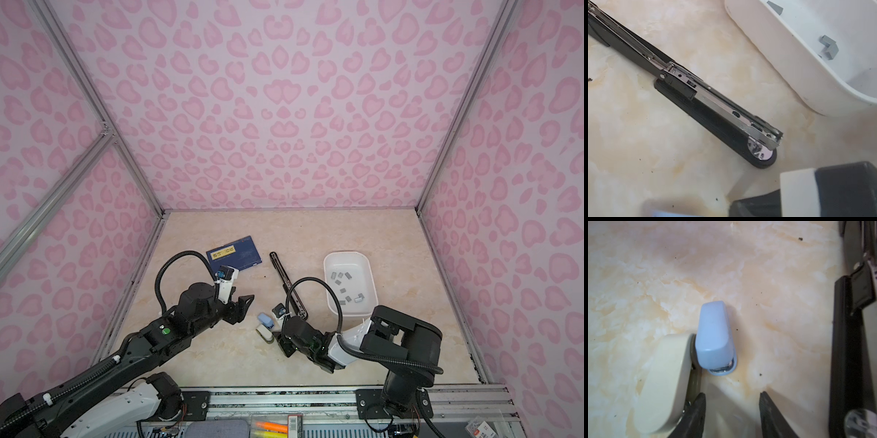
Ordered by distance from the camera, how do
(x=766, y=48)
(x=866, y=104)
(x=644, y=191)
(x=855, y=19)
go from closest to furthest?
1. (x=644, y=191)
2. (x=866, y=104)
3. (x=766, y=48)
4. (x=855, y=19)

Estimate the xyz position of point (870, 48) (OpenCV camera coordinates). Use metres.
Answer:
(0.182, -0.084, 0.437)

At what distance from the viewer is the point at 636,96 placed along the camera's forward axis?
0.273 meters

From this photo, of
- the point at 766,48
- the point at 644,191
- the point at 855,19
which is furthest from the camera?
the point at 855,19

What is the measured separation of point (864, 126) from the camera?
15.66 inches

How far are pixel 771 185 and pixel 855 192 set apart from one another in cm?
16.1

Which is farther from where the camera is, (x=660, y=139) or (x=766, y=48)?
(x=766, y=48)

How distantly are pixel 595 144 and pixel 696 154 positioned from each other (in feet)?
0.354

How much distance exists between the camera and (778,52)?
1.154 feet

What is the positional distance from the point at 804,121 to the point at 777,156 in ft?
0.212

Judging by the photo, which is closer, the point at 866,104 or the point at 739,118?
the point at 739,118

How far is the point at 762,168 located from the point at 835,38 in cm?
24.9

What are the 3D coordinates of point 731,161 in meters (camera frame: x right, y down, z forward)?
(-0.005, 0.053, 0.295)

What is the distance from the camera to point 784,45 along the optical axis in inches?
13.26

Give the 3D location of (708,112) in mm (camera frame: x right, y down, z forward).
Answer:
(-27, 4, 291)

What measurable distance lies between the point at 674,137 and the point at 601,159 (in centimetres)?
8.1

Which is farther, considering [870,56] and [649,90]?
[870,56]

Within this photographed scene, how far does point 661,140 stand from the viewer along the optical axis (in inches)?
10.51

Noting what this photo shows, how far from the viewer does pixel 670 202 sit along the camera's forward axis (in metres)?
0.249

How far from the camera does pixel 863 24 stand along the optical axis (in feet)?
1.408

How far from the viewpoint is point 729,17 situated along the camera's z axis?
390 mm

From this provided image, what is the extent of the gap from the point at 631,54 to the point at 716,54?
0.121 metres

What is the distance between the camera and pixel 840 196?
152 millimetres
